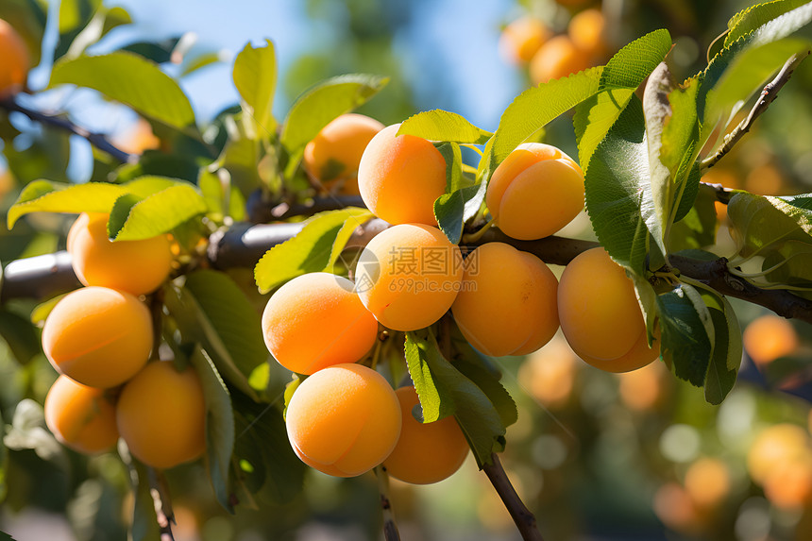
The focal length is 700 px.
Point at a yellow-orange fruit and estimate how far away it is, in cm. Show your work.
Position in the image: (344, 420)
Opposite edges: (291, 446), (395, 395)
Span in the image = sqrt((395 - 291)**2 + (446 - 395)**2) = 116 px
Real span ~ 4.4 cm
Distance from the camera = focal length * real span / span in the image = 700 * 4.4 / 116 = 26.6 cm
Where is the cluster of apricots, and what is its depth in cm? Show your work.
Position in the image: (118, 355)
Opposite edges: (88, 213), (144, 463)
Span in the image = sqrt((144 - 88)**2 + (463 - 213)**2) = 256 px
Real span ~ 12.1 cm
Distance from the camera = focal length * real span / span in the image = 700 * 12.1 / 256 = 33.1 cm
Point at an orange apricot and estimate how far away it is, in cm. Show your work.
Position in the image: (317, 323)
Opposite edges: (262, 325), (377, 322)
Span in the image = sqrt((377 - 262)**2 + (325 - 322)**2) = 115 px
Real span ~ 4.5 cm
Distance from the camera = focal length * real span / span in the image = 700 * 4.5 / 115 = 27.4 cm
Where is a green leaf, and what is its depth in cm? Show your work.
Position in the image: (215, 426)
Opposite edges: (198, 346), (228, 511)
Span in the image = sqrt((228 - 198)**2 + (511 - 346)**2) = 168 px
Real span ~ 7.8 cm
Distance from the camera = focal length * real span / span in the image = 700 * 7.8 / 168 = 32.5 cm
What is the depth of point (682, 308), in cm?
25.1
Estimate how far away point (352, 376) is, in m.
0.268
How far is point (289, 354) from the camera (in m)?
0.276
